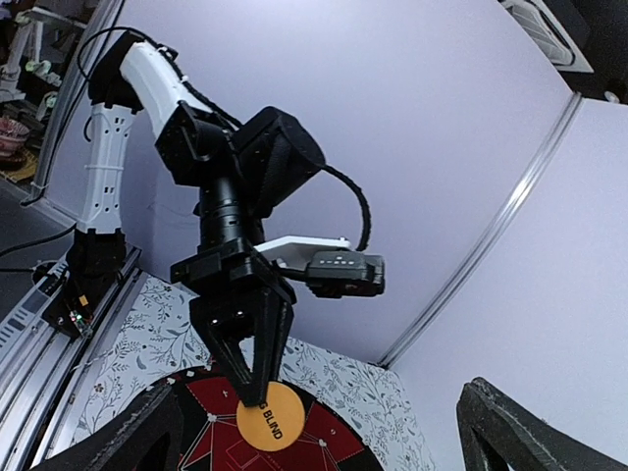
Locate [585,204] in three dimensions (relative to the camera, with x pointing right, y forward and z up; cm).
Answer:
(59.5, 57.1, 6.5)

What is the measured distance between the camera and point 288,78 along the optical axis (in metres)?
0.603

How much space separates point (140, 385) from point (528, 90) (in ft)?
3.318

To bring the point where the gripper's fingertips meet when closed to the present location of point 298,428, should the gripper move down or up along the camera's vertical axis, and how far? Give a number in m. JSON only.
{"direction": "down", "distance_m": 0.070}

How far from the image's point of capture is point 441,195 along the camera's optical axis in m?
0.743

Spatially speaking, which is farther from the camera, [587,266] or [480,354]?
[480,354]

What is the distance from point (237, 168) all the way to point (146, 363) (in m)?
0.395

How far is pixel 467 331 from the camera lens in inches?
29.03

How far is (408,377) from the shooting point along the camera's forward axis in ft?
2.724

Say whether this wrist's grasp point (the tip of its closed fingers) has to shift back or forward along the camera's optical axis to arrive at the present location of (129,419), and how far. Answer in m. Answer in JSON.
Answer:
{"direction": "back", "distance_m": 0.025}

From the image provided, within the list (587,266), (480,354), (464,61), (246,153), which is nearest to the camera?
(246,153)

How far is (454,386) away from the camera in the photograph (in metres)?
0.685

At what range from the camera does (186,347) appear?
554mm

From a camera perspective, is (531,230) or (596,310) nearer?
(596,310)

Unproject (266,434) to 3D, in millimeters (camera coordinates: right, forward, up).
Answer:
(-32, 188, -129)

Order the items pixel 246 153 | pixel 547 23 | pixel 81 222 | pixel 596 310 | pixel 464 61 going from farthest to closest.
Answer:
pixel 547 23
pixel 464 61
pixel 596 310
pixel 81 222
pixel 246 153

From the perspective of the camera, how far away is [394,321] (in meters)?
0.875

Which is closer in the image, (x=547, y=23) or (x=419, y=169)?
(x=419, y=169)

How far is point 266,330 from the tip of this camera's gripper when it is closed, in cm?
12.6

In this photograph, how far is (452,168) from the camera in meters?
0.719

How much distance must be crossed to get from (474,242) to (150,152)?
31.59 inches

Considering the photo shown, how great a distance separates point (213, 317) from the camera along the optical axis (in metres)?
0.223

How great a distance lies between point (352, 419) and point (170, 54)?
2.415 ft

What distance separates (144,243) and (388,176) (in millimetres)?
569

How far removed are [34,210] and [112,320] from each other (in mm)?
340

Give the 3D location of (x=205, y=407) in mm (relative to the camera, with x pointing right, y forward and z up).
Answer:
(-175, 462, -276)

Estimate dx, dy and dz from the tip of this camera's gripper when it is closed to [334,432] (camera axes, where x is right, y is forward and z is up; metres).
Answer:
(0.033, 0.469, -0.326)
